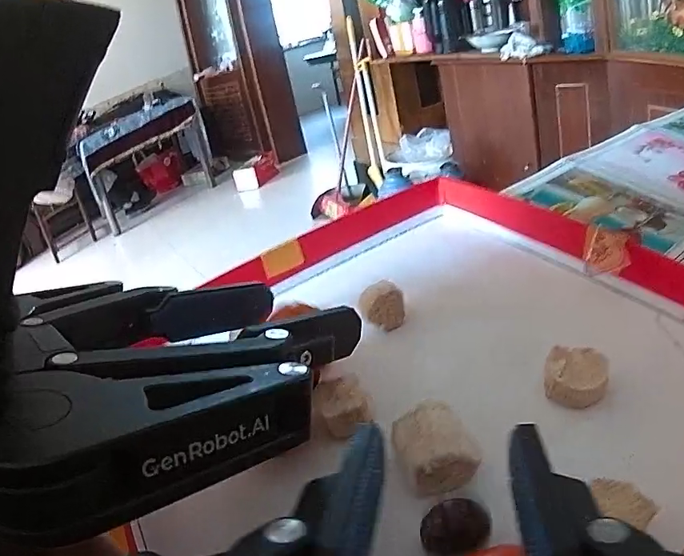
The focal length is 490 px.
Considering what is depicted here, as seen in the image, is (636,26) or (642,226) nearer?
(642,226)

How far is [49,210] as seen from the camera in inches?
126.18

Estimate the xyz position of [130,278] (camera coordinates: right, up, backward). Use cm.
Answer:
(-114.5, 1.4, -248.6)

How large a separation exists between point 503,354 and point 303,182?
2.93 m

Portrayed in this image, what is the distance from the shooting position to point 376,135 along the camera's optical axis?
2.12m

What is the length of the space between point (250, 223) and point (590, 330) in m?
2.55

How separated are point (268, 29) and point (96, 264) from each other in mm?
1980

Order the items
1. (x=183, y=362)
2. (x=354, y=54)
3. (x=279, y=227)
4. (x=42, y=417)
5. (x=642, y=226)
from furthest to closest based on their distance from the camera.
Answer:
(x=279, y=227) → (x=354, y=54) → (x=642, y=226) → (x=183, y=362) → (x=42, y=417)

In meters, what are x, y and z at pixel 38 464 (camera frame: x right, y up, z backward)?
(-0.057, -0.032, -0.073)

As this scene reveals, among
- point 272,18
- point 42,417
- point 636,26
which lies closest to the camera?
point 42,417

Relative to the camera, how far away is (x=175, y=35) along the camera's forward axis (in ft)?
13.84

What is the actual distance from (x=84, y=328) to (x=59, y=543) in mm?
97

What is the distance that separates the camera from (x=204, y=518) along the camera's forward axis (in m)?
0.17

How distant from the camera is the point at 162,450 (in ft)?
0.30

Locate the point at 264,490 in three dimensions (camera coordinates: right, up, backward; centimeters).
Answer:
(-3.2, -7.8, -17.3)

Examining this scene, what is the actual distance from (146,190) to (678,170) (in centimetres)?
386.3

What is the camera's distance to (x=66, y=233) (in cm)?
335.8

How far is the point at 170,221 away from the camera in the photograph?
313.1 cm

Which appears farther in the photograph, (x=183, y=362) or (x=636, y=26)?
(x=636, y=26)

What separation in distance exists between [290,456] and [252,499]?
2.3 cm

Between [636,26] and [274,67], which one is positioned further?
[274,67]

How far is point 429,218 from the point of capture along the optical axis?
33.0cm

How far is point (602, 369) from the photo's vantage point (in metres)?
0.16
